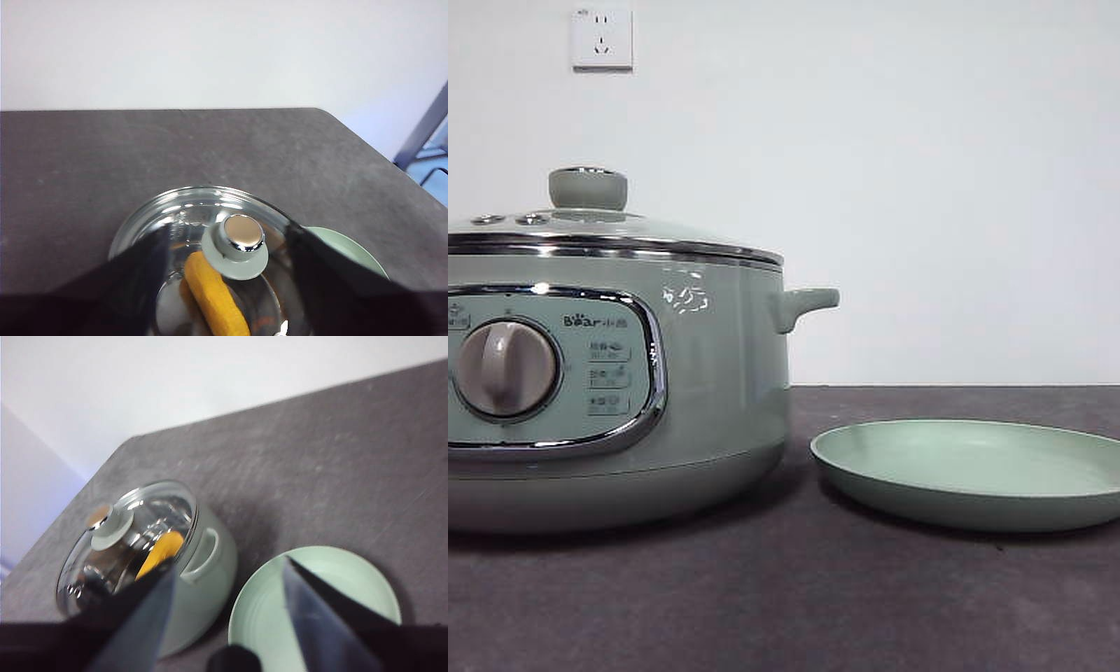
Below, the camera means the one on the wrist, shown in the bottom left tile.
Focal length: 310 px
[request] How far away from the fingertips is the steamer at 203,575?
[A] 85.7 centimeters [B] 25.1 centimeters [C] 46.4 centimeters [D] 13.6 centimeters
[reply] B
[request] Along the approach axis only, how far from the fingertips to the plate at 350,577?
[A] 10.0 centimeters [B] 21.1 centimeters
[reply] B
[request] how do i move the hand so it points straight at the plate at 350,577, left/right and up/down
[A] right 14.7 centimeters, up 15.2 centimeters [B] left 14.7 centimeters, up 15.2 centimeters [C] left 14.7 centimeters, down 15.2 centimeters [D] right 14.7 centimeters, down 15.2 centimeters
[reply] D
